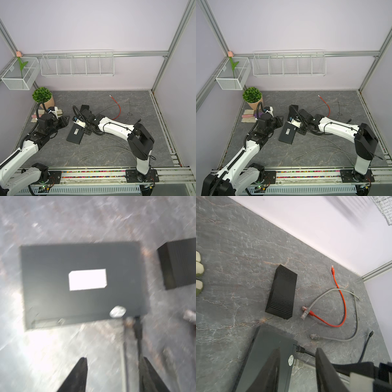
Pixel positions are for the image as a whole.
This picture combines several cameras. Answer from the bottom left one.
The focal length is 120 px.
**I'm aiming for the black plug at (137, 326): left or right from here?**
Easy: right.

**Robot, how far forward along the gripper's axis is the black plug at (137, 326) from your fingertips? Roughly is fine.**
3 in forward.

